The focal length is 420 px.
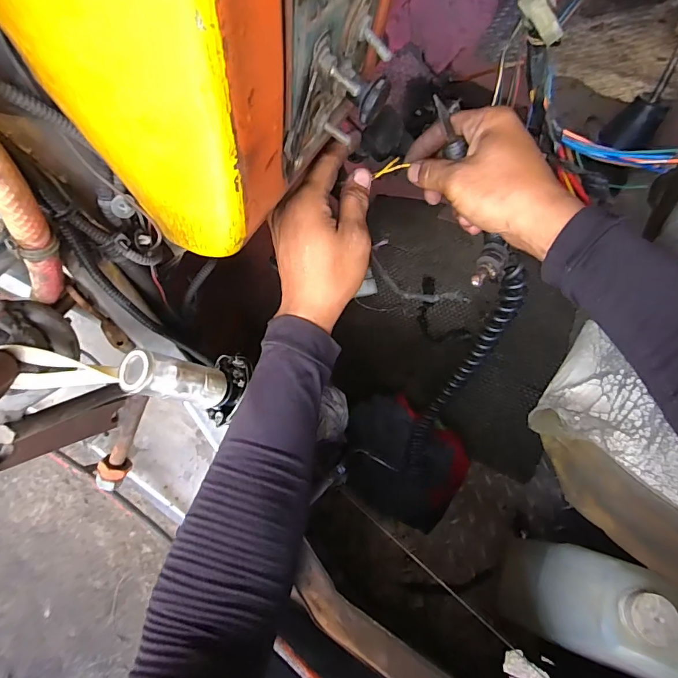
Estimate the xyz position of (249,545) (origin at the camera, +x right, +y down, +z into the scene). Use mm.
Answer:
(-59, 136, 280)

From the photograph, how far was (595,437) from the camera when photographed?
283mm

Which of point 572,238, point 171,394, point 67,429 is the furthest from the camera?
point 67,429

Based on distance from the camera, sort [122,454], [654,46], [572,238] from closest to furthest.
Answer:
[572,238]
[122,454]
[654,46]

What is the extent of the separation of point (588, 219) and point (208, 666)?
0.35 metres

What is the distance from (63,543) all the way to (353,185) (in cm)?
126.4

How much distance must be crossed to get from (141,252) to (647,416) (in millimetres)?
359

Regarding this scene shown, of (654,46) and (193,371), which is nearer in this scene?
(193,371)

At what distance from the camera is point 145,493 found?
25.88 inches

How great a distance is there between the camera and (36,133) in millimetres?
246

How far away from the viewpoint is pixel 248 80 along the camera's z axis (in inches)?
6.50

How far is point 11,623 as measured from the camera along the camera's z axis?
106.0cm

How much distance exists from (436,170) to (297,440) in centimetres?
23.2

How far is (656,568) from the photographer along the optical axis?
0.29m

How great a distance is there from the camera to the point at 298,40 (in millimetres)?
182

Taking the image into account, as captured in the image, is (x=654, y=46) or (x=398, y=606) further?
(x=654, y=46)

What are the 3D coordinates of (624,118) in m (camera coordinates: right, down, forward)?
(0.498, -0.385, 0.742)

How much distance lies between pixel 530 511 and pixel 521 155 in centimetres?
44.8

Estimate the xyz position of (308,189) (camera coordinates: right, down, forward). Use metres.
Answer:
(-0.023, -0.112, 0.317)

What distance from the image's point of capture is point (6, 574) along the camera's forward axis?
3.693 ft

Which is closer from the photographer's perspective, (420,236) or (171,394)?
(171,394)

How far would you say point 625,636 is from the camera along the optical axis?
300 mm

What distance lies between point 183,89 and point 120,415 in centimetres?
38.6
